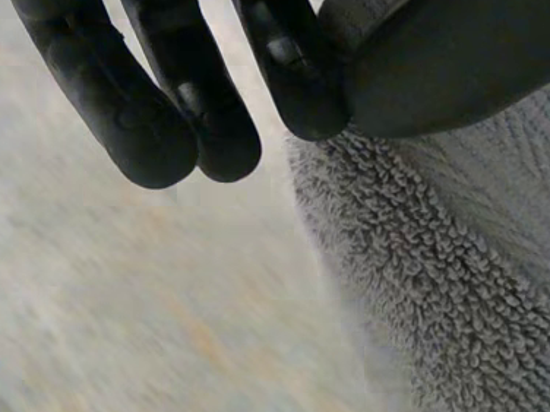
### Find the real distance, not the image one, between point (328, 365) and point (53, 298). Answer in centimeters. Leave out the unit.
30.9

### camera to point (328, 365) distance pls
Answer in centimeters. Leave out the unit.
54.5

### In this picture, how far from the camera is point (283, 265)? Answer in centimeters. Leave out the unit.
58.7

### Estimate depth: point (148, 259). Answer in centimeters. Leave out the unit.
62.7

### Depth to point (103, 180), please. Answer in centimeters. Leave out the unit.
67.2

